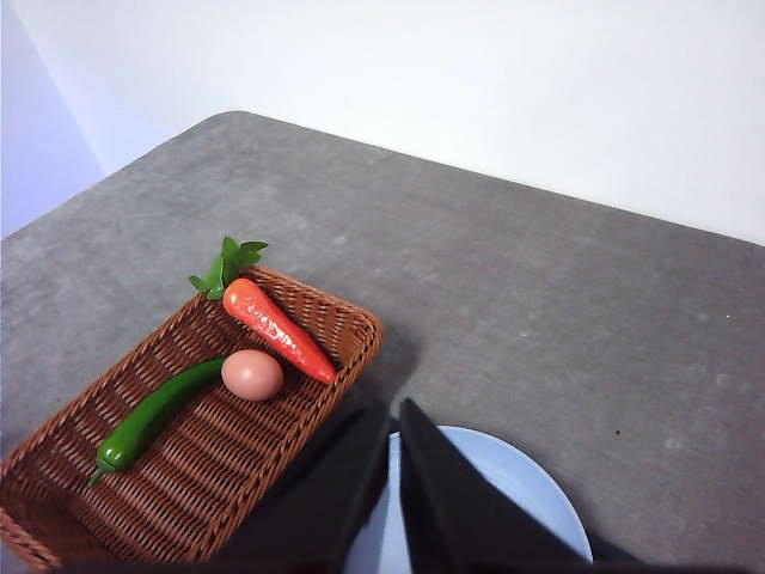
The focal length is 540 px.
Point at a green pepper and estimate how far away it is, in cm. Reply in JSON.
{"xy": [128, 441], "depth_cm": 43.5}
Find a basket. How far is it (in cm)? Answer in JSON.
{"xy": [173, 508], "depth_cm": 42.1}
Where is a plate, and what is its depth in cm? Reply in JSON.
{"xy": [495, 459], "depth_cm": 41.3}
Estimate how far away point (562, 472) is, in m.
0.42
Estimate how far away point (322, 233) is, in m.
0.69
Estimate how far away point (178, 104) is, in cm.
106.5
